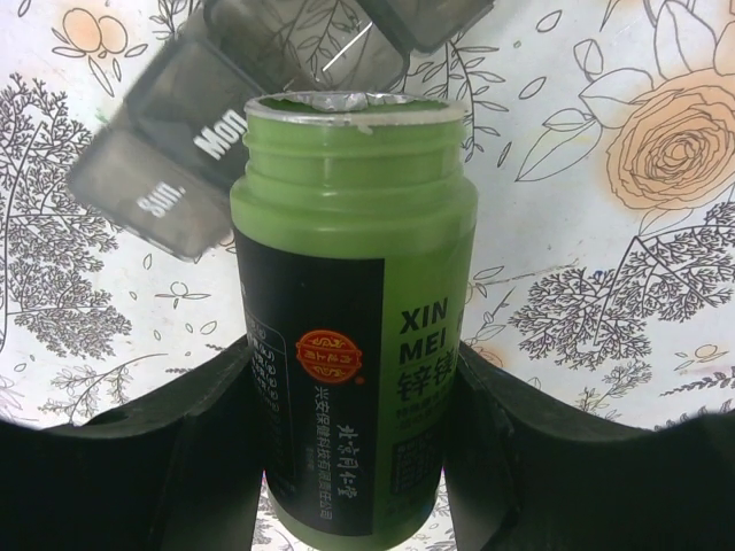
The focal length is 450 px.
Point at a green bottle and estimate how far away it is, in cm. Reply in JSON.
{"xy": [356, 201], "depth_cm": 7.2}
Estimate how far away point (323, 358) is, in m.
0.08
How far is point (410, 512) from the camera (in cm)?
10.8
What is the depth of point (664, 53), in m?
0.11
